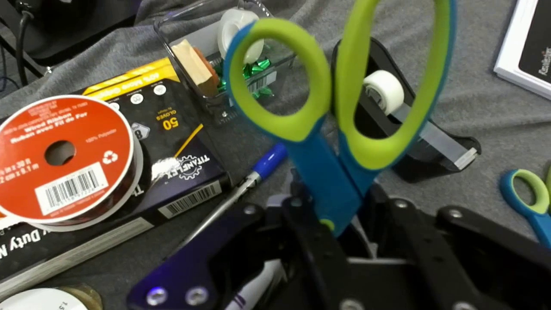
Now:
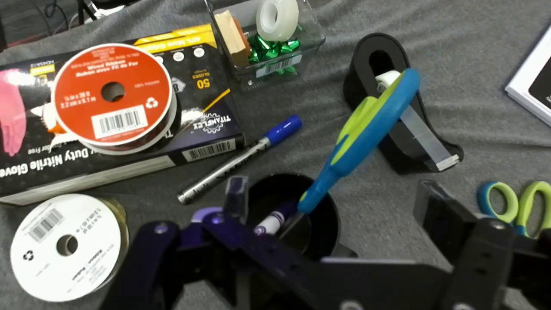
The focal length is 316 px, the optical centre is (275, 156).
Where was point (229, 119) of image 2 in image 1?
[207, 158]
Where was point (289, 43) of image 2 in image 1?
[259, 63]
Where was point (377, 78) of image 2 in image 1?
[363, 82]
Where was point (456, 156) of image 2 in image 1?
[473, 150]
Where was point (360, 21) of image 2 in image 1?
[328, 30]
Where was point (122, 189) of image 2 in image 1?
[92, 270]
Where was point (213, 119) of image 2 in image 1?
[189, 163]
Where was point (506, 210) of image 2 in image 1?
[535, 199]
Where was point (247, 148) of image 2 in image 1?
[235, 188]
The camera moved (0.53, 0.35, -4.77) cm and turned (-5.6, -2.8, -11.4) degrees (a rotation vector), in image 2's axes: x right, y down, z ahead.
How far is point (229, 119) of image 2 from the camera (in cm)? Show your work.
Same point in image 1: (207, 158)
Lens distortion: small
With the camera's turn undone = (207, 158) rotated by (5.6, 2.8, 11.4) degrees = (227, 115)
Disparity in y = 115 - 119 = -4 px, too small to triangulate
Estimated depth ~ 31.0 cm
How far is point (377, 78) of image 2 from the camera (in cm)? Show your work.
Same point in image 1: (363, 82)
Lens distortion: small
With the camera's turn undone = (363, 82) rotated by (5.6, 2.8, 11.4) degrees = (399, 69)
Disparity in x = 399 - 377 = 22 px
Pixels from centre = 399 - 275 = 124 px
Depth = (focal length * move right - pixels from centre * move ahead) / disparity = (316 * 0.53 - 124 * (-4.77)) / 22 = (167.48 - (-591.48)) / 22 = 758.96 / 22 = 34.5 cm
